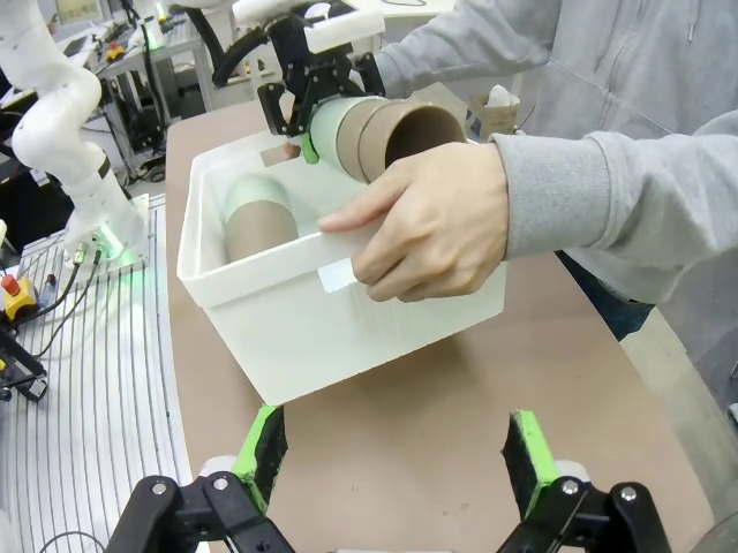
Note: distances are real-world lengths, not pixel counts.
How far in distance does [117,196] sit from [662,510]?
3.632 ft

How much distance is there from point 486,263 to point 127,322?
0.732 meters

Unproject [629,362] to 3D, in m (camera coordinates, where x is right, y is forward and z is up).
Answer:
(0.375, 0.510, -0.100)

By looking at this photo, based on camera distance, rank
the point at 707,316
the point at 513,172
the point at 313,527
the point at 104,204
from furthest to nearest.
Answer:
the point at 707,316
the point at 104,204
the point at 313,527
the point at 513,172

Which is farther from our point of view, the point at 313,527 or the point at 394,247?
the point at 313,527

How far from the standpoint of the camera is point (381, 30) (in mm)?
321

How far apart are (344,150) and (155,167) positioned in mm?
2293

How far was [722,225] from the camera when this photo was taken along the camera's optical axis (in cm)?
26.2

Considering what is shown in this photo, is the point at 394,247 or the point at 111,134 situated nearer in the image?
the point at 394,247

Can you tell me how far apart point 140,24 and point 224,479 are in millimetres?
2331

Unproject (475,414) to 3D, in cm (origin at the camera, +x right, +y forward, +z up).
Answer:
(13.0, 47.7, -14.7)

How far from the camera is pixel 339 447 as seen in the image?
0.455 metres

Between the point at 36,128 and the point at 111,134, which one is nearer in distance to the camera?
the point at 36,128

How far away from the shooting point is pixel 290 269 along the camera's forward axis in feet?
0.938

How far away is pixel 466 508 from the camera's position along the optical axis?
0.409 metres

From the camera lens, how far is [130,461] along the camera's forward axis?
0.562 m

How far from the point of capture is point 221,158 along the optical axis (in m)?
0.474

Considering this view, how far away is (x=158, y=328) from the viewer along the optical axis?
71.7 cm

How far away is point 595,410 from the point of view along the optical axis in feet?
1.545

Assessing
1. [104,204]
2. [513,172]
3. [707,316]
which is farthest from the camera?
[707,316]

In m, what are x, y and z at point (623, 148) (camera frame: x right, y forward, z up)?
(0.185, 0.249, 0.106)

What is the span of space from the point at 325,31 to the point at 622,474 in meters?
0.583

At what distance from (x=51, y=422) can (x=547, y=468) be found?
835 mm
